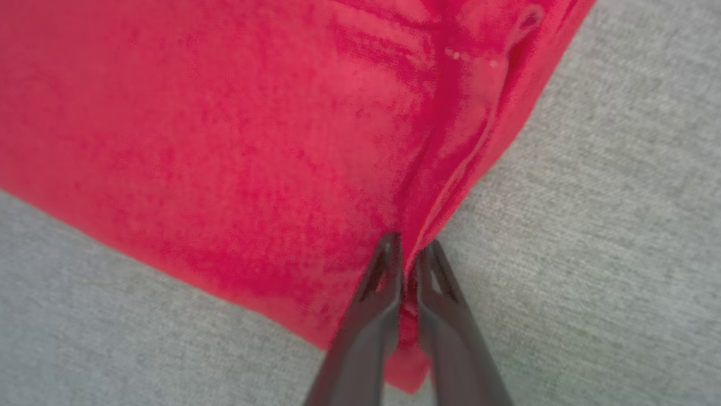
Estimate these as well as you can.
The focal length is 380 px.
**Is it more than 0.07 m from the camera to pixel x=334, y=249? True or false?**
true

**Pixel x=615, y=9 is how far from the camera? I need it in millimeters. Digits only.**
78

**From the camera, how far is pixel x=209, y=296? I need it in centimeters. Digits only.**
11.5

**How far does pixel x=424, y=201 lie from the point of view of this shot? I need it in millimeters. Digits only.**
87

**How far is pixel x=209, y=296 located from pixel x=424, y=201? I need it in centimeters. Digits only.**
7.1

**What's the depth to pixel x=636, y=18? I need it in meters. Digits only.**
0.077

